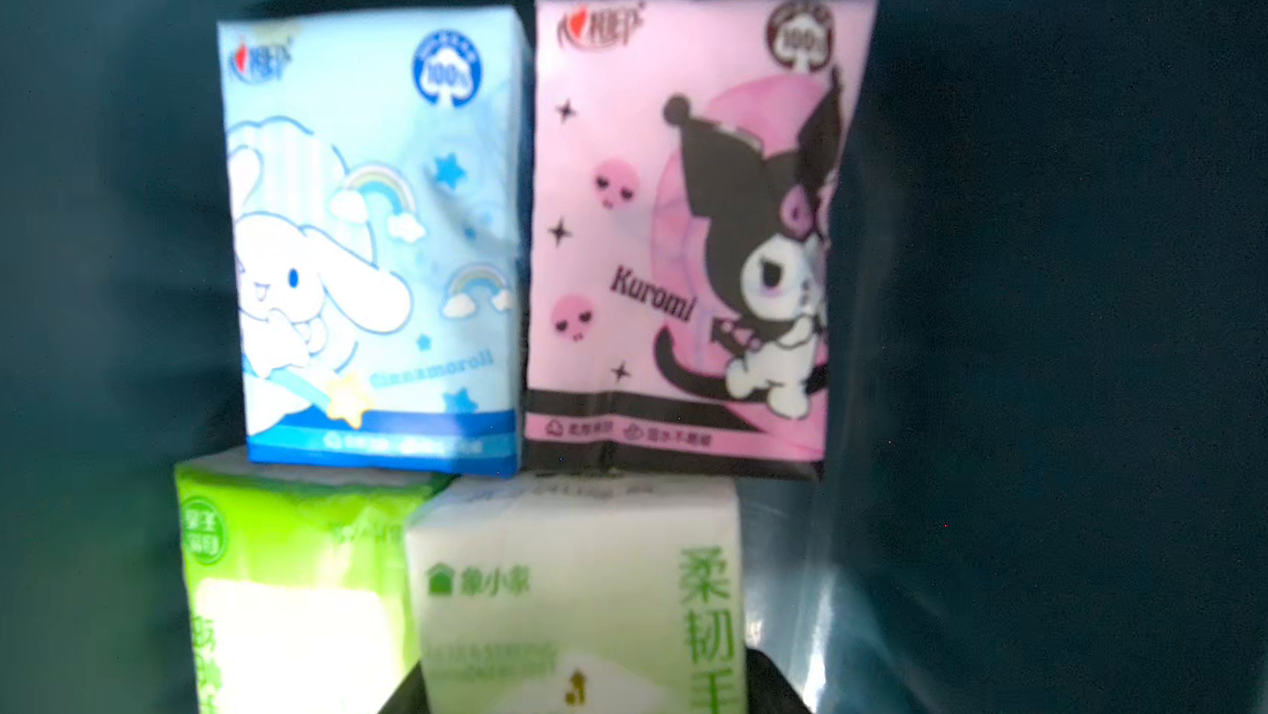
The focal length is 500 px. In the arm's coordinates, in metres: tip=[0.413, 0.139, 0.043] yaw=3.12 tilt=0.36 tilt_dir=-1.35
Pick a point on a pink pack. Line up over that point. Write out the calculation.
Pink pack: at (684, 237)
Spot straight below the gripper: (589, 669)
Gap right in the image ≈ 0.015 m
Gap up in the image ≈ 0.074 m
Image right, in the arm's axes = (cos(yaw), sin(yaw)) = (cos(3.12), sin(3.12)) = (-1.000, 0.022)
Image up, in the arm's axes = (-sin(yaw), cos(yaw)) = (-0.022, -1.000)
Move = gap right · image right + gap up · image up = 0.015 · (-1.000, 0.022) + 0.074 · (-0.022, -1.000) = (-0.017, -0.074) m
Goal = tip + move = (0.413, 0.139) + (-0.017, -0.074) = (0.396, 0.065) m
Length of the move = √((-0.017)² + (-0.074)²) = 0.076 m
Lined up before moving (within 0.02 m)? 0.076 ≥ 0.02, so no
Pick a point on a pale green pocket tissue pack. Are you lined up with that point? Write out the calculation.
Pale green pocket tissue pack: at (577, 604)
Spot straight below the gripper: (589, 669)
Gap right in the image ≈ 0.000 m
Gap up in the image ≈ 0.025 m
Image right, in the arm's axes = (cos(yaw), sin(yaw)) = (cos(3.12), sin(3.12)) = (-1.000, 0.022)
Image up, in the arm's axes = (-sin(yaw), cos(yaw)) = (-0.022, -1.000)
Move = gap right · image right + gap up · image up = 0.000 · (-1.000, 0.022) + 0.025 · (-0.022, -1.000) = (-0.001, -0.025) m
Goal = tip + move = (0.413, 0.139) + (-0.001, -0.025) = (0.412, 0.114) m
Length of the move = √((-0.001)² + (-0.025)²) = 0.025 m
Lined up (within 0.02 m)? 0.025 ≥ 0.02, so no
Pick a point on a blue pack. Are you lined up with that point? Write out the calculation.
Blue pack: at (377, 237)
Spot straight below the gripper: (589, 669)
Gap right in the image ≈ -0.036 m
Gap up in the image ≈ 0.074 m
Image right, in the arm's axes = (cos(yaw), sin(yaw)) = (cos(3.12), sin(3.12)) = (-1.000, 0.022)
Image up, in the arm's axes = (-sin(yaw), cos(yaw)) = (-0.022, -1.000)
Move = gap right · image right + gap up · image up = -0.036 · (-1.000, 0.022) + 0.074 · (-0.022, -1.000) = (0.034, -0.075) m
Goal = tip + move = (0.413, 0.139) + (0.034, -0.075) = (0.447, 0.064) m
Length of the move = √(0.034² + (-0.075)²) = 0.082 m
Lined up (within 0.02 m)? 0.082 ≥ 0.02, so no
